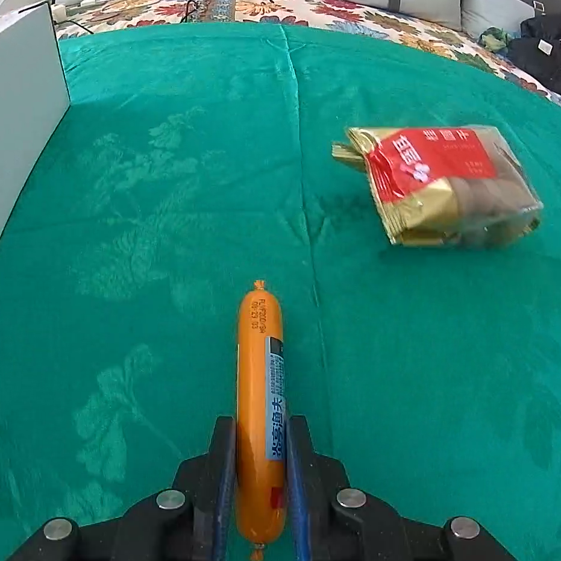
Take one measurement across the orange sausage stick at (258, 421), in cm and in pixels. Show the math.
Physical span ≈ 1.4 cm
Opposite edges: (236, 421), (284, 421)
Apparent span = 284 - 236 = 48 px
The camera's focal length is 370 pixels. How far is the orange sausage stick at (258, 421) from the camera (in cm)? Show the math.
Depth = focal length * physical span / apparent span = 370 * 1.4 / 48 = 10.8 cm
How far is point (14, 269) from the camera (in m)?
0.16
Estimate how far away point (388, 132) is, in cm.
15.6
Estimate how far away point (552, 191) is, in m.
0.24
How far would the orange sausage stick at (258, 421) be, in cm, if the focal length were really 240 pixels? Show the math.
Depth = focal length * physical span / apparent span = 240 * 1.4 / 48 = 7.0 cm
